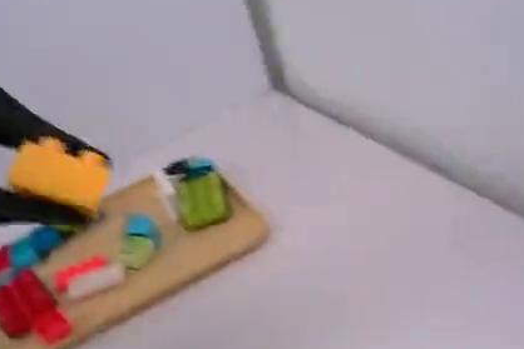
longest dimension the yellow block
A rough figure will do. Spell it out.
Three centimetres

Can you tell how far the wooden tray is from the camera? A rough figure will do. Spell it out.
Fifty-six centimetres

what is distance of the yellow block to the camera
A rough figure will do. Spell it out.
Seventeen centimetres

